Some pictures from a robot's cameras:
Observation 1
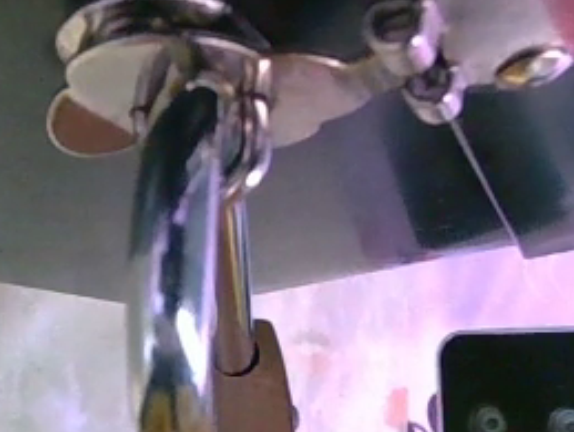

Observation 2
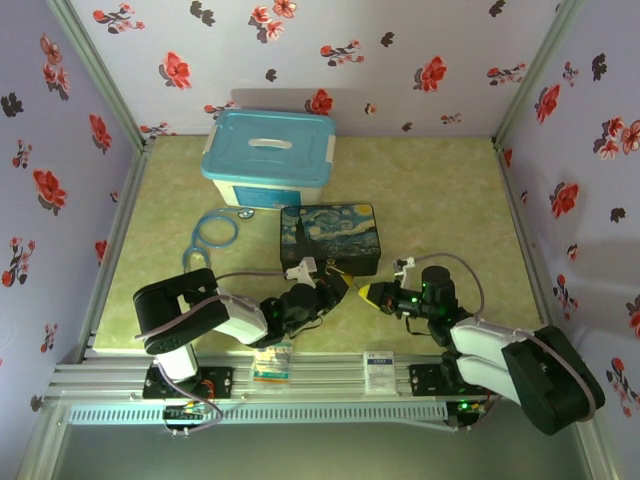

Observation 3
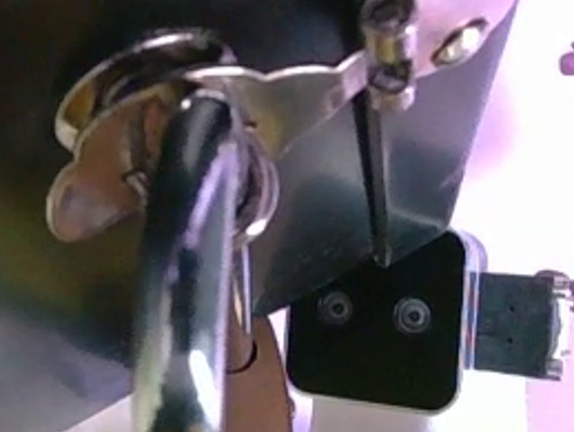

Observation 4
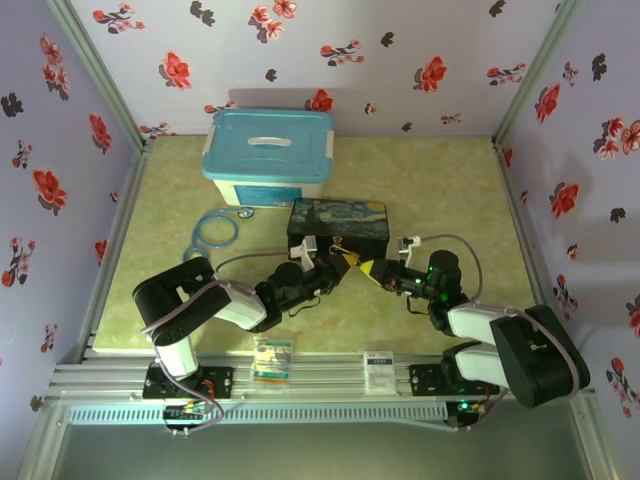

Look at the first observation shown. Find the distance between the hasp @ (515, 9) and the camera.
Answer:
6.6 cm
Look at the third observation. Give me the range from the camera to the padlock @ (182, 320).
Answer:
6.0 cm
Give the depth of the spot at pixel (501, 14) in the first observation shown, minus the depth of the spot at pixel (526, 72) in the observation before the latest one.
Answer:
-57.8 cm
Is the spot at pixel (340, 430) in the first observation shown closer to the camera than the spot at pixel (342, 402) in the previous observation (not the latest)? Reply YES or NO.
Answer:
NO
